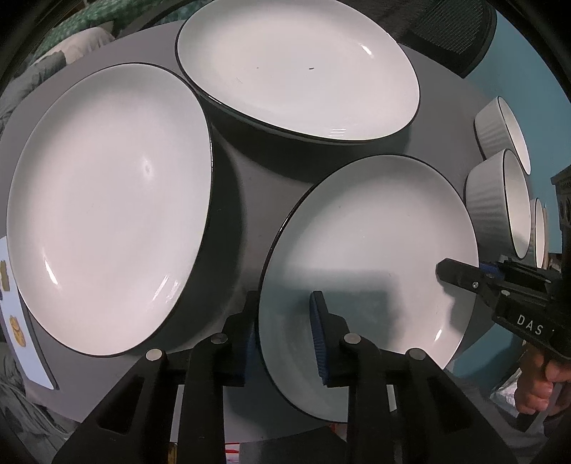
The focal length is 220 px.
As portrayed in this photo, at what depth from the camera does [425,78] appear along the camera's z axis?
145mm

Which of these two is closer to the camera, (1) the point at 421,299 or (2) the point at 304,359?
(2) the point at 304,359

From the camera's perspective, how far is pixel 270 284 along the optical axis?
106 mm

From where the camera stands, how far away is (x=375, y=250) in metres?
0.130

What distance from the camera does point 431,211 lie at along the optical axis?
132 millimetres

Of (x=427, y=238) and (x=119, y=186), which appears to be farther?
(x=427, y=238)

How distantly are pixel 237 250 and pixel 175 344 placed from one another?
67 millimetres

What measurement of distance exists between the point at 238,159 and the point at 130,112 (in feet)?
0.265

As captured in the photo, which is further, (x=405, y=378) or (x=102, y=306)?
(x=102, y=306)

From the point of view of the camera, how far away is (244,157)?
0.112 m

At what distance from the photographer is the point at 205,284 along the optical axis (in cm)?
10.8

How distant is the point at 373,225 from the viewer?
128mm

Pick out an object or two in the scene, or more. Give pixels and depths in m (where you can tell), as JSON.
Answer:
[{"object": "grey round table", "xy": [249, 186], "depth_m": 0.112}, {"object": "white card", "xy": [18, 321]}]

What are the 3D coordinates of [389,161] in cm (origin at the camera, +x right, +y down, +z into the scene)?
(5.9, -4.5, 11.0)

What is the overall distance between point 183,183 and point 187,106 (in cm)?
4.0

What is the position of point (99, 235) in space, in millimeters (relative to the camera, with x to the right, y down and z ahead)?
(-107, -3, 94)

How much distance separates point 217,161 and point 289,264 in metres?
0.067

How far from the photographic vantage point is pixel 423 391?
4.6 centimetres
